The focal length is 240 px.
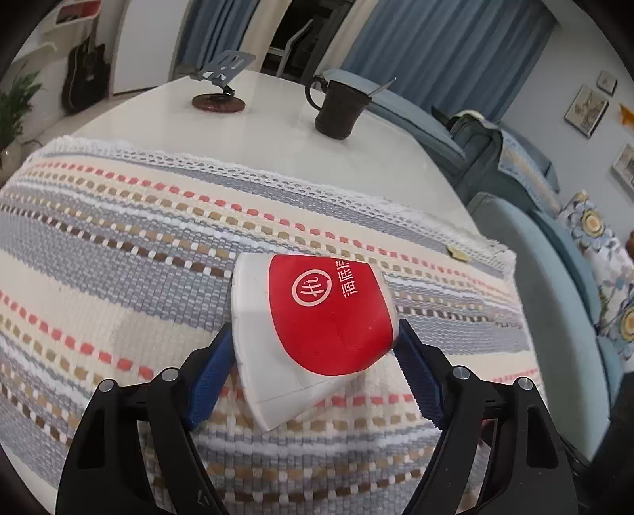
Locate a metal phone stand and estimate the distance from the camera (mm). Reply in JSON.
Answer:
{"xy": [220, 85], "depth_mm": 271}

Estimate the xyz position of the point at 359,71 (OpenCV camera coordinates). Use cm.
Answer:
(31.9, -146.6, 143.8)

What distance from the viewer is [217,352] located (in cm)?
8.9

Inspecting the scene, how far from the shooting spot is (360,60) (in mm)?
1360

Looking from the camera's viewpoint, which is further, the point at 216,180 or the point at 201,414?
the point at 216,180

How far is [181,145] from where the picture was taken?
0.693 feet

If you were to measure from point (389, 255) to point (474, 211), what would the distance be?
35.81 inches

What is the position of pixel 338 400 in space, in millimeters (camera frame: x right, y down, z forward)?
(12, 76, 119)

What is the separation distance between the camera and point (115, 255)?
0.372 feet

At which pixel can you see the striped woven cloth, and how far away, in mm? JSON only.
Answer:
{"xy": [118, 246], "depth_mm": 117}

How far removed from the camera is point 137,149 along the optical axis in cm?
17.5

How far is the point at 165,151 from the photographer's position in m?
0.191

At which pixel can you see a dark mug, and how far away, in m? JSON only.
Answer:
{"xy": [340, 106], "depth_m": 0.336}

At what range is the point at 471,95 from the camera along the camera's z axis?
142.9cm

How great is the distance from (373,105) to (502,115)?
188.6 cm

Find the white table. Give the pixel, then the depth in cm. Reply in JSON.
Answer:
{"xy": [277, 150], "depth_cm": 27.3}

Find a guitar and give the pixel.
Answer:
[85,77]

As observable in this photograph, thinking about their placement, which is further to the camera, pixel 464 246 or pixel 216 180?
pixel 464 246

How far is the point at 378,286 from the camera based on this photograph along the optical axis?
0.118 meters

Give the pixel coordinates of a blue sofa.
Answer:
(555, 277)

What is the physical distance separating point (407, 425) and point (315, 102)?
64.7 cm

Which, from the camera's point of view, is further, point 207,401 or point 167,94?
point 167,94

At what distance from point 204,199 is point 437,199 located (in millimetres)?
381
